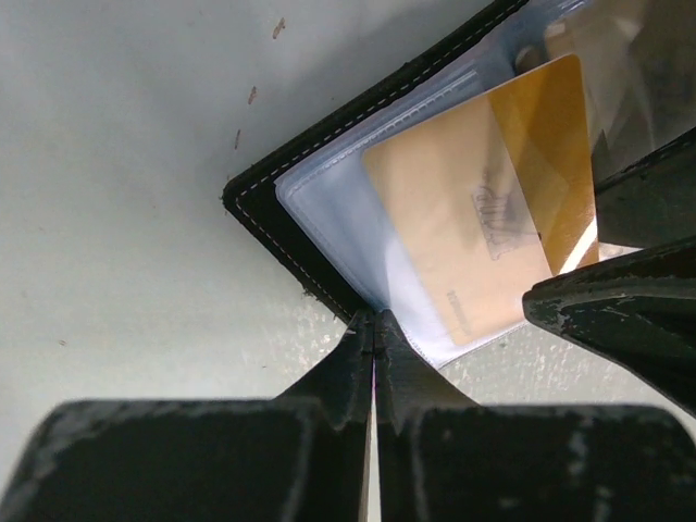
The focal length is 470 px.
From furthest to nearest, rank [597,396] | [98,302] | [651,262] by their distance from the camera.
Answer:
[597,396] → [98,302] → [651,262]

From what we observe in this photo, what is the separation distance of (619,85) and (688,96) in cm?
2.5

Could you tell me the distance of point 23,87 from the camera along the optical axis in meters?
0.10

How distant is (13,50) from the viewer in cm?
9.5

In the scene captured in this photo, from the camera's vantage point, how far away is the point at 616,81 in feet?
0.39

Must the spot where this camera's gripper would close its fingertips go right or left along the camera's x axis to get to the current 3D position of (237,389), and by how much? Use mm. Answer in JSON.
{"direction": "left", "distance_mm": 47}

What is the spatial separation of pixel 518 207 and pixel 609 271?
3.5 cm

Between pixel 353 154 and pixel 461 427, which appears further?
pixel 353 154

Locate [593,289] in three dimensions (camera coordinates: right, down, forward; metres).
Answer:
(0.054, 0.006, 0.100)

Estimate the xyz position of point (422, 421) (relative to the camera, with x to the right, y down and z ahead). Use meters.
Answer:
(0.006, 0.012, 0.034)

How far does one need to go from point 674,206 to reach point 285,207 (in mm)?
101

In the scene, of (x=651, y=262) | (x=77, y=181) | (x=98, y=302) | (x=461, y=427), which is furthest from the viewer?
(x=98, y=302)

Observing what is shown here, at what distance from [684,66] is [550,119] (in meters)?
0.05

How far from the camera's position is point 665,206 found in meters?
0.12

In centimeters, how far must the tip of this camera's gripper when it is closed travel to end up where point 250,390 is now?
5.3

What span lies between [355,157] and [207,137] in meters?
0.04

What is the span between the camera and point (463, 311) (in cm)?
14.7

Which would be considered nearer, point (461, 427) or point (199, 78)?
point (461, 427)

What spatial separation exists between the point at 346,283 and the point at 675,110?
4.24 inches

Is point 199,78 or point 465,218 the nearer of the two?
point 199,78

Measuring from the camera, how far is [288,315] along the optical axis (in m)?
0.15

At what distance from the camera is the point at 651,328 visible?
0.314 ft

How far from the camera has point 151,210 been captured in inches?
4.72

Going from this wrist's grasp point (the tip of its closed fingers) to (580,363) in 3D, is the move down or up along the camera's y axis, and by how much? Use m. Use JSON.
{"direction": "down", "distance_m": 0.026}

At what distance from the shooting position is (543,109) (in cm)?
11.0

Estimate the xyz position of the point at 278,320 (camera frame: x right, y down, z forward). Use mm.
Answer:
(-21, 19, 149)

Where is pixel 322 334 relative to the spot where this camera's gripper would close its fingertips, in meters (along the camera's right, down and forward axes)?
(-0.017, 0.005, 0.007)
